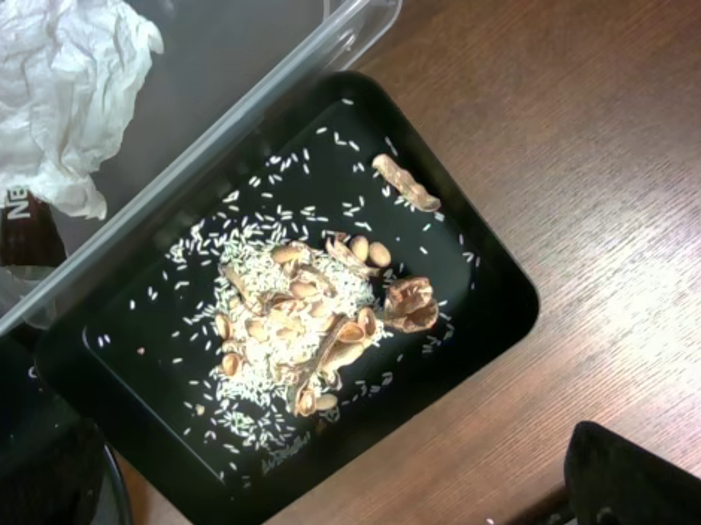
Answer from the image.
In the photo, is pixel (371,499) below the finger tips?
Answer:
yes
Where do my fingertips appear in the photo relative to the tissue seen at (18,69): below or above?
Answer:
below
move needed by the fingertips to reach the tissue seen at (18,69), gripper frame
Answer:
left: 15.7 cm; up: 6.1 cm; forward: 18.6 cm
